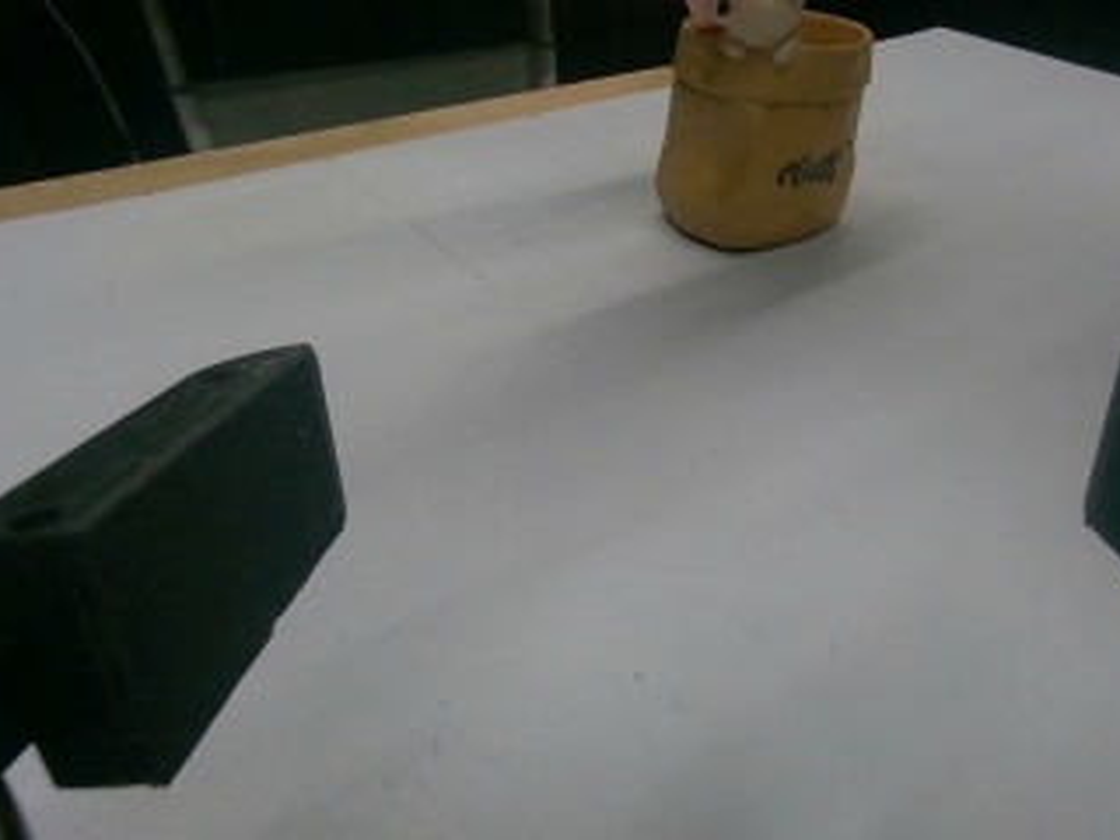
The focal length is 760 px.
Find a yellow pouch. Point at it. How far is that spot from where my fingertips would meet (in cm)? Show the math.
Where the fingertips would meet: pixel (710, 388), depth ≈ 10.8 cm
Yellow pouch: pixel (764, 131), depth ≈ 28.3 cm
Forward = object depth - fingertip depth = 28.3 - 10.8 = 17.5 cm
Right of the fingertips ≈ 2.8 cm
Down from the fingertips ≈ -10.4 cm
Distance = sqrt(forward^2 + right^2 + down^2) = sqrt(17.5^2 + 2.8^2 + (-10.4)^2) = 20.5 cm
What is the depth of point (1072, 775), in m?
0.148
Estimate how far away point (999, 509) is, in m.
0.204
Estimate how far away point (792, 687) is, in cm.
15.9
